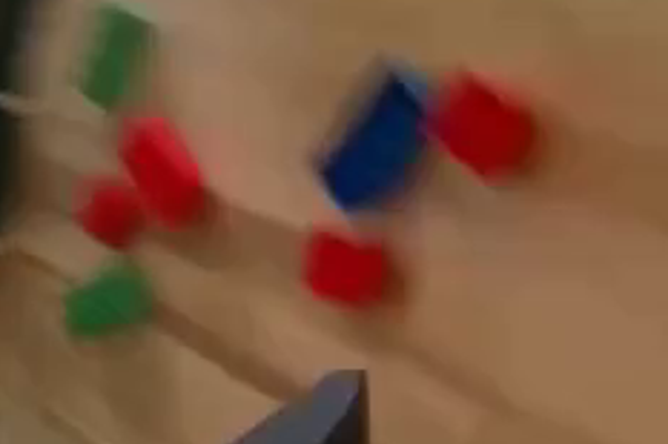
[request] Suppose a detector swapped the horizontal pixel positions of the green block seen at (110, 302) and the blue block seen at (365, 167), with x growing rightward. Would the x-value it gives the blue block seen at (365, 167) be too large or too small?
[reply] Too small
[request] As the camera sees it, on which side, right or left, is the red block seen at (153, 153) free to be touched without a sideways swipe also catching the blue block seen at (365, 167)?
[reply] Left
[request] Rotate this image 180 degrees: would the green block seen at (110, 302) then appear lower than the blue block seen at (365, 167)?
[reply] No
